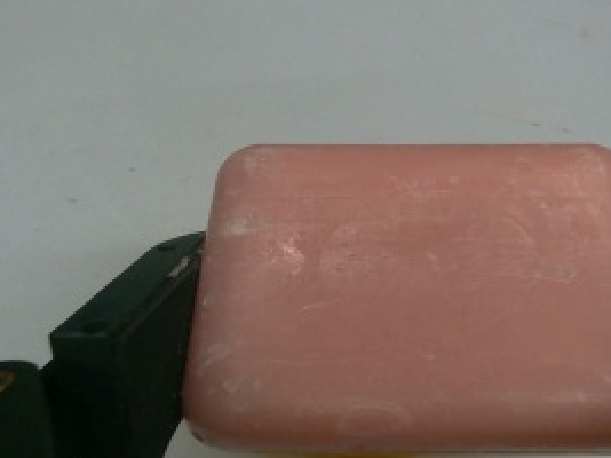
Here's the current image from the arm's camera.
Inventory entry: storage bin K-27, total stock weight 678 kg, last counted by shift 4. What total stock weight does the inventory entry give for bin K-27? The entry gives a total stock weight of 678 kg.
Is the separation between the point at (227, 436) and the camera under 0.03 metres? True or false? False.
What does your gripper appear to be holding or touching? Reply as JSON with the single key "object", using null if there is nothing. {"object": "pink bar that looks like soap"}
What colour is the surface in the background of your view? Pale grey or off-white
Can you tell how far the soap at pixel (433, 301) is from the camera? 0.067 metres.
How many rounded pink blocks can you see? One
